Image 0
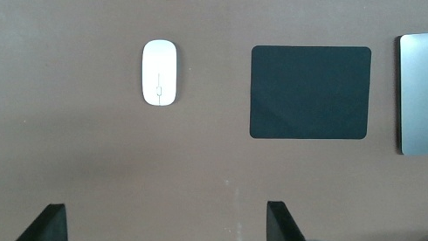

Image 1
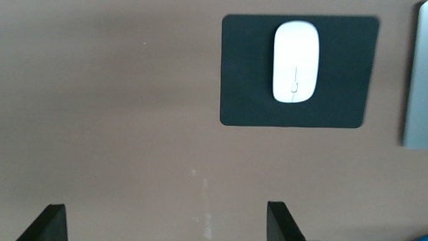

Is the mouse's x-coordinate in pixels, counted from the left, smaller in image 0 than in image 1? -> yes
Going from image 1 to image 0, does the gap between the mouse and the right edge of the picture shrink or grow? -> grow
